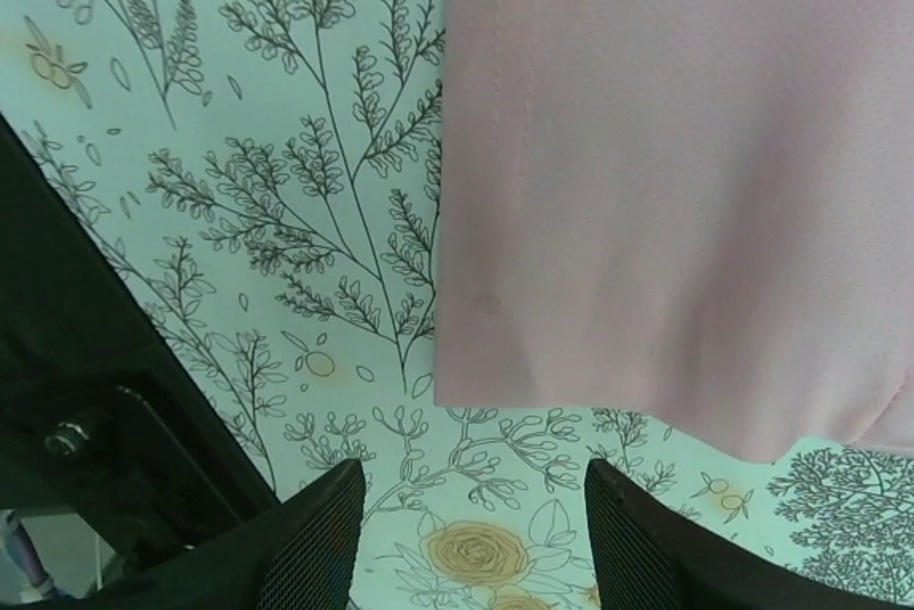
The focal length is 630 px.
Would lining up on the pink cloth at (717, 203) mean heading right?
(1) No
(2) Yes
2
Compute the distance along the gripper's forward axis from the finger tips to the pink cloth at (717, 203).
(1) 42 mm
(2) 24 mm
1
